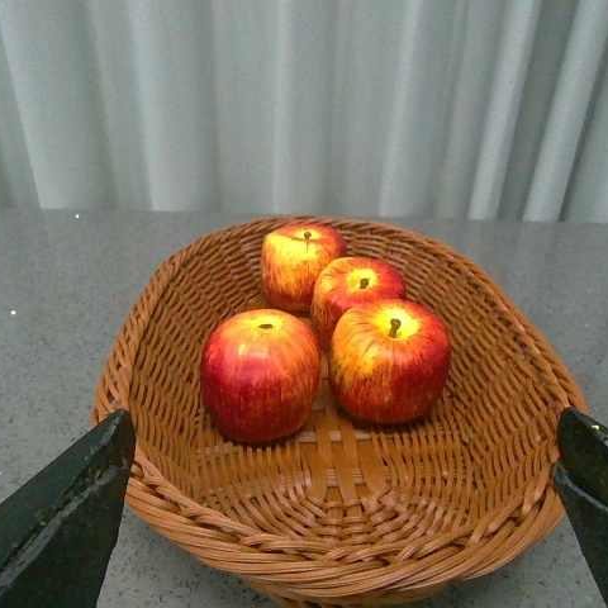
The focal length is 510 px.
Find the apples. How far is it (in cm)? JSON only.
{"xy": [262, 373], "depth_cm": 25.5}
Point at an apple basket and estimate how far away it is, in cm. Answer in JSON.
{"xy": [329, 557], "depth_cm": 16.6}
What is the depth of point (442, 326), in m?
0.29
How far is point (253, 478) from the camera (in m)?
0.26
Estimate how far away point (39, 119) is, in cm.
61.6
